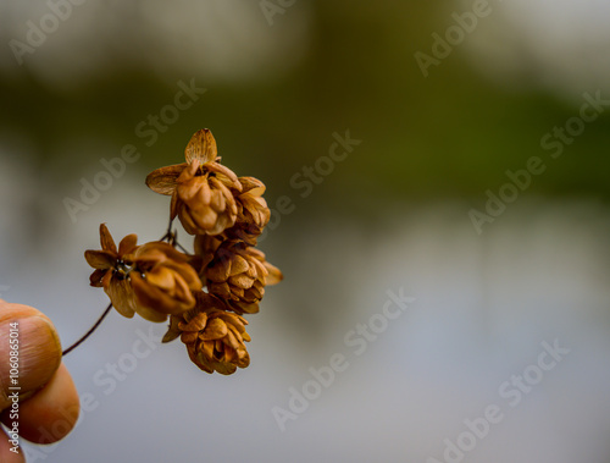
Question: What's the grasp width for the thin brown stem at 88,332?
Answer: The thin brown stem at 88,332 has a width of 0.001 m.

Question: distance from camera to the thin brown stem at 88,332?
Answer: In camera coordinates, the thin brown stem at 88,332 has a depth of 0.168 m.

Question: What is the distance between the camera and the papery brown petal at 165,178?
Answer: The papery brown petal at 165,178 appears at a camera distance of 0.174 m.

